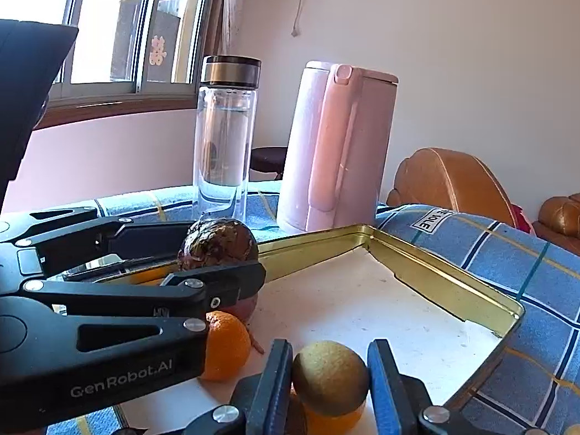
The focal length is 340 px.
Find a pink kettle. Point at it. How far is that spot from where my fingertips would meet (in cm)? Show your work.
Where the fingertips would meet: pixel (329, 355), depth: about 12.9 cm
Pink kettle: pixel (339, 136), depth: about 32.3 cm
Ahead = object depth - fingertip depth = 32.3 - 12.9 = 19.4 cm
Right of the fingertips: about 1.2 cm
Down from the fingertips: about -16.1 cm
Straight-line distance = sqrt(ahead^2 + right^2 + down^2) = sqrt(19.4^2 + 1.2^2 + (-16.1)^2) = 25.2 cm
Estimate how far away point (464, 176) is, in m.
1.26
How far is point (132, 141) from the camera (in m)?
1.31
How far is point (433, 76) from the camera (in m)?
2.06
